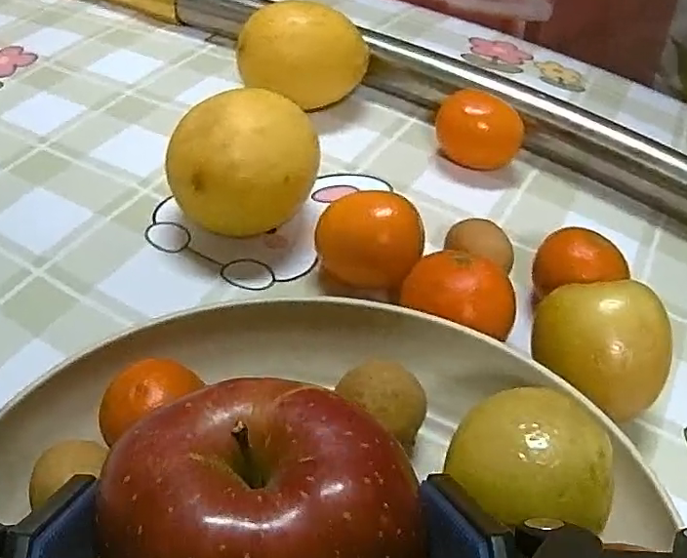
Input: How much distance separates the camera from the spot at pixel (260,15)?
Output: 13.1 inches.
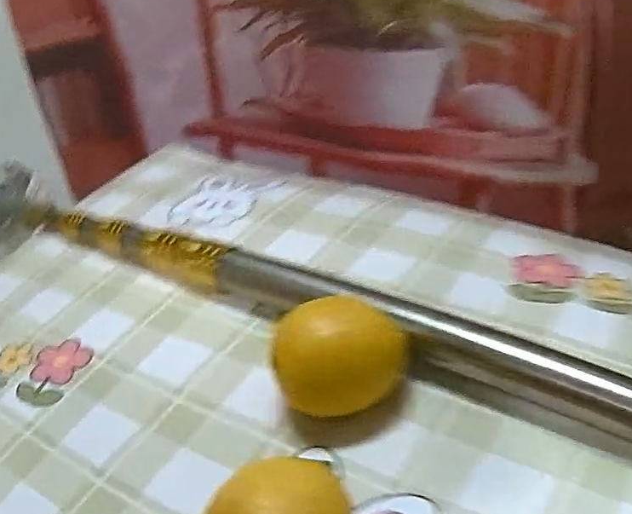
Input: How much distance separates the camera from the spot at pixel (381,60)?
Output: 23.9 inches.
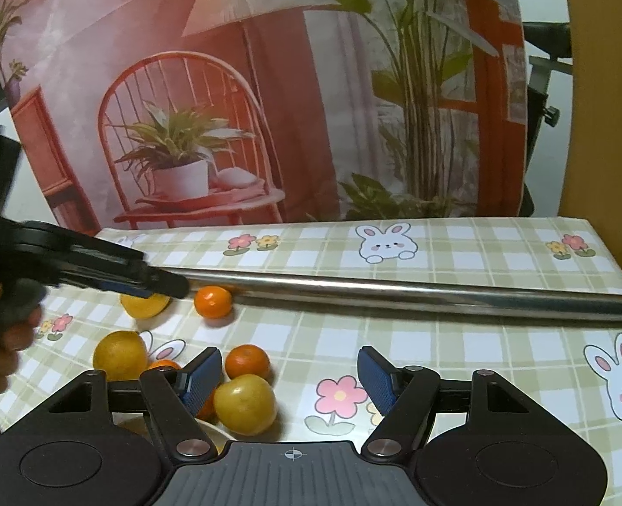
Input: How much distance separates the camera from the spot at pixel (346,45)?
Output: 18.6 inches.
